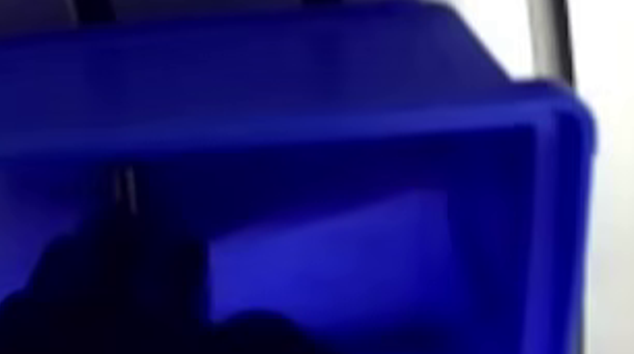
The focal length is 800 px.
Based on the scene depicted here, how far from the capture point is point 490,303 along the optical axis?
149mm

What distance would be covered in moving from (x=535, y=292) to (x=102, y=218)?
97 millimetres

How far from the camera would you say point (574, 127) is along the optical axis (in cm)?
10.2

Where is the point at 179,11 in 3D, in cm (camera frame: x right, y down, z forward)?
(-3.0, -3.6, 17.1)

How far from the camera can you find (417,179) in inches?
7.29

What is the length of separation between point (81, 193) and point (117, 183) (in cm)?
1.3

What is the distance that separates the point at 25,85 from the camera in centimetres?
13.1

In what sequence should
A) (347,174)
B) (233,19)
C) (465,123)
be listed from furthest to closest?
(347,174), (233,19), (465,123)

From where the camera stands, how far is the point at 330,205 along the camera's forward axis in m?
0.188

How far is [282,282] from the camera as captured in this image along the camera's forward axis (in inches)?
7.74

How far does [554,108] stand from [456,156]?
2.87 inches

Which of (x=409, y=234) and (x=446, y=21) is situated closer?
(x=446, y=21)

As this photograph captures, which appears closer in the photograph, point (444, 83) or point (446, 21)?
point (444, 83)

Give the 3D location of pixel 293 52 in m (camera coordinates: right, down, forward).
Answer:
(-0.004, -0.021, 0.135)

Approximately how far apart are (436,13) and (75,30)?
7.9 centimetres

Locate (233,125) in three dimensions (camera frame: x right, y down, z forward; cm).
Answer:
(-1.1, -0.7, 10.5)

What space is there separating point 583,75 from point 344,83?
0.085 m

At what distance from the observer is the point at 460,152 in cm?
17.4

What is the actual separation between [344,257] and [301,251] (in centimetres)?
1.1

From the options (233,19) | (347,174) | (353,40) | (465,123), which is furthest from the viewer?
(347,174)

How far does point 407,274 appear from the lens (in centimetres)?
19.7

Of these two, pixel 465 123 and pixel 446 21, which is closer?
pixel 465 123

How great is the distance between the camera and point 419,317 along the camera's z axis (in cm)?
20.1
